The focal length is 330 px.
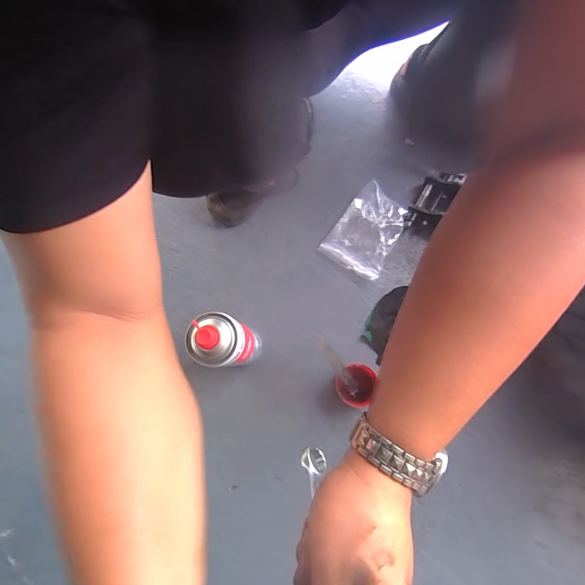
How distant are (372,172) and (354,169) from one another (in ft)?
0.117

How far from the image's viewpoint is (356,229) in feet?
1.992

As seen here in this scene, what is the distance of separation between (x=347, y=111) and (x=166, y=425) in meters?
0.680

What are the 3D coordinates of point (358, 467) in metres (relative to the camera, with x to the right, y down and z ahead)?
(0.044, 0.116, 0.217)

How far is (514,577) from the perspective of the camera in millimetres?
496

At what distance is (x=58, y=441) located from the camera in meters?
0.201

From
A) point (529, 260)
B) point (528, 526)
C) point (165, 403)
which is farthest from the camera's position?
point (528, 526)

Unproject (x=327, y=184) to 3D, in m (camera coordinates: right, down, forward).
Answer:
(0.069, -0.208, 0.633)

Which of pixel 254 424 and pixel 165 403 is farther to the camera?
pixel 254 424

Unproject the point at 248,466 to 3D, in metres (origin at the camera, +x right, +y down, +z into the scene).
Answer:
(-0.069, 0.271, 0.510)

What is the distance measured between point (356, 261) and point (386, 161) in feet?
0.722

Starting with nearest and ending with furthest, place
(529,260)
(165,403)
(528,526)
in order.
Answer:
(529,260)
(165,403)
(528,526)

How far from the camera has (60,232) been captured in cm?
18.6

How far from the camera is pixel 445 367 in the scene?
20.6cm

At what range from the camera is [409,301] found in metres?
0.242

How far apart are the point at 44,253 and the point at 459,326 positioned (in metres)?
0.258

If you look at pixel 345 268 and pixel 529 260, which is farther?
pixel 345 268

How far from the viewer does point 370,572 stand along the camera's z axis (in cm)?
18.4

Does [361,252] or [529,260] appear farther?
[361,252]

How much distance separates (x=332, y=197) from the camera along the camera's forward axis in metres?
0.625

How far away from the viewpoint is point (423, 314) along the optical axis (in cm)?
22.4

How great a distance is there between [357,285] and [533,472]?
415 millimetres

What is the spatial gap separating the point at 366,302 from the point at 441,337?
0.375 m
